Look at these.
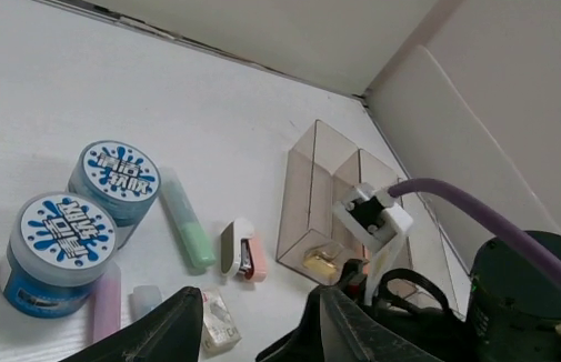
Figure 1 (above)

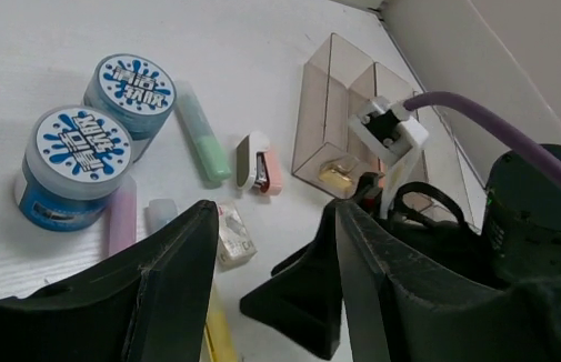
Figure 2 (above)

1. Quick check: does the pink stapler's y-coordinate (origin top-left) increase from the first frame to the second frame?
No
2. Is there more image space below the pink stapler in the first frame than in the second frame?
No
